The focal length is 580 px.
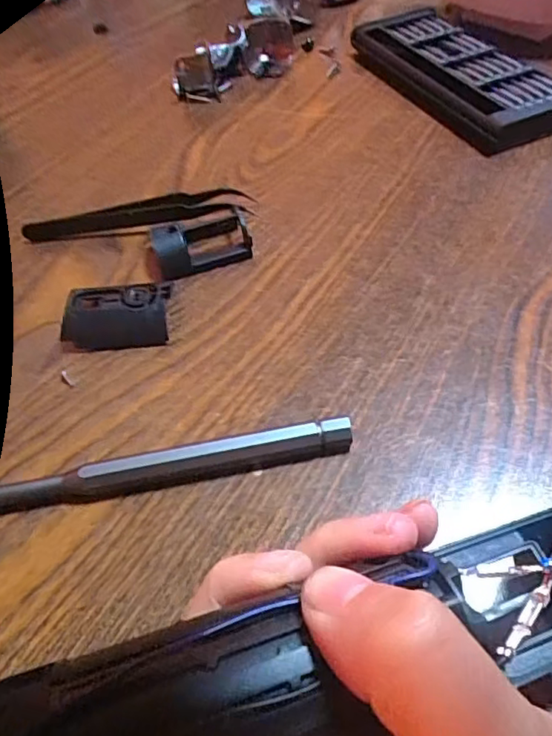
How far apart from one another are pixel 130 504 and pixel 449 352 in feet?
0.43

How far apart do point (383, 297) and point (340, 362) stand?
4.1 cm

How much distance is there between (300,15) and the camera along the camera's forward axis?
1.458 feet

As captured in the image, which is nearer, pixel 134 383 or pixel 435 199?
pixel 134 383

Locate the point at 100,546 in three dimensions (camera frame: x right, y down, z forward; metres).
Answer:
(-0.056, 0.057, 0.183)

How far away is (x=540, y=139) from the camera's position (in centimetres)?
31.4

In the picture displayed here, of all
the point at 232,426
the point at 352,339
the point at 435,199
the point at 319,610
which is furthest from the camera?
the point at 435,199

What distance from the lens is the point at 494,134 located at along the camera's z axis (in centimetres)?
30.5

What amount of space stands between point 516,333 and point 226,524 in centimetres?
13.5

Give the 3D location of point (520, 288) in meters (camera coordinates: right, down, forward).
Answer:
(0.103, -0.034, 0.243)

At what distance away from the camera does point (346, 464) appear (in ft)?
0.64

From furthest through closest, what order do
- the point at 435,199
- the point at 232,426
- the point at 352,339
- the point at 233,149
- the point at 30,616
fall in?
the point at 233,149 → the point at 435,199 → the point at 352,339 → the point at 232,426 → the point at 30,616

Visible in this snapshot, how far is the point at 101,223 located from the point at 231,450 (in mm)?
150

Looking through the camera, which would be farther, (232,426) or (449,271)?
(449,271)

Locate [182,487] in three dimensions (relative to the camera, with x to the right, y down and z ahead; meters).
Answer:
(-0.031, 0.040, 0.194)

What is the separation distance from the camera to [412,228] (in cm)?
27.5

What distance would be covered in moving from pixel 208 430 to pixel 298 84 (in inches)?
10.29

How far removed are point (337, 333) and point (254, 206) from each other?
3.70 inches

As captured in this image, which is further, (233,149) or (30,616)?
(233,149)

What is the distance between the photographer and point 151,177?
0.32 m

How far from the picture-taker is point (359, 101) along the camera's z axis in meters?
0.35

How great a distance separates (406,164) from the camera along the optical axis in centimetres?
30.9

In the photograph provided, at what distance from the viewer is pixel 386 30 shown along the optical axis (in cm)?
38.7
